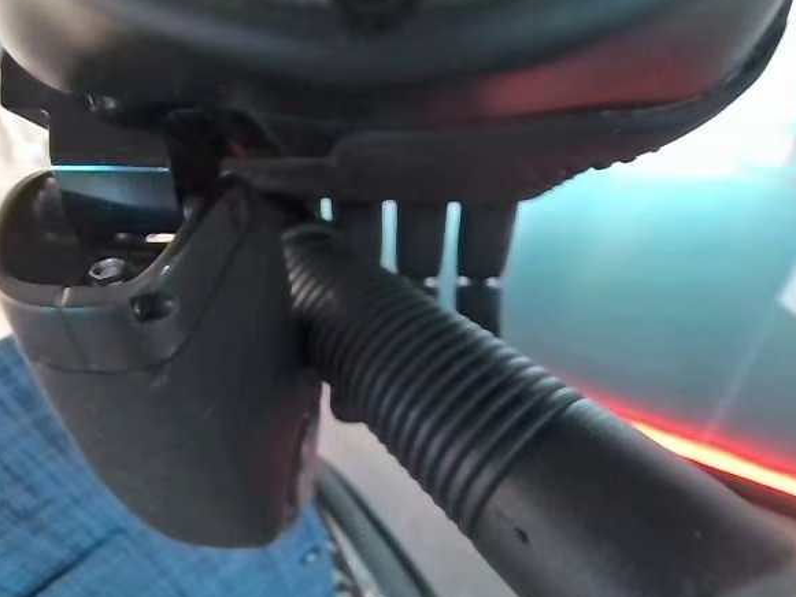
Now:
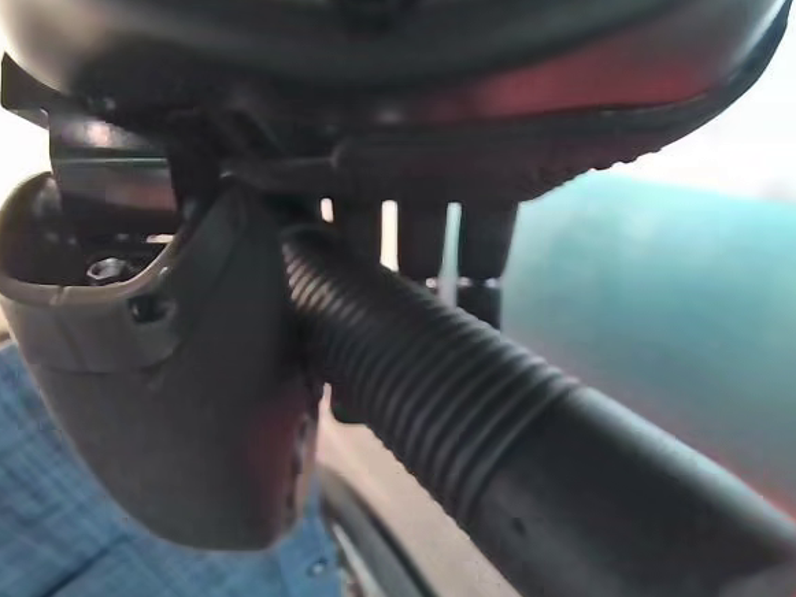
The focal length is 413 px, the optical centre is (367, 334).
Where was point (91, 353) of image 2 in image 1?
on the gripper
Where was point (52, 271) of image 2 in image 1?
on the gripper
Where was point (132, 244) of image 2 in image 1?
on the gripper
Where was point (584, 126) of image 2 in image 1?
on the gripper
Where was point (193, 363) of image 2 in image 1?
on the gripper
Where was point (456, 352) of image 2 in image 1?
on the gripper
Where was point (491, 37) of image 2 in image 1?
on the gripper
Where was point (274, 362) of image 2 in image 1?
on the gripper
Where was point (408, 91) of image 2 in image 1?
on the gripper
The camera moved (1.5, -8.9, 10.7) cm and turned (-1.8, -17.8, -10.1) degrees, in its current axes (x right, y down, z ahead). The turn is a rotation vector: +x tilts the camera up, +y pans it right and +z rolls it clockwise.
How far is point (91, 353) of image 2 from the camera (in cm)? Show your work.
In image 1: it moves with the camera, so can't triangulate
Depth by eye ~ 6.7 cm
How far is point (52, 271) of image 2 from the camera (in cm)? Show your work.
In image 1: it moves with the camera, so can't triangulate
Depth by eye ~ 7.0 cm
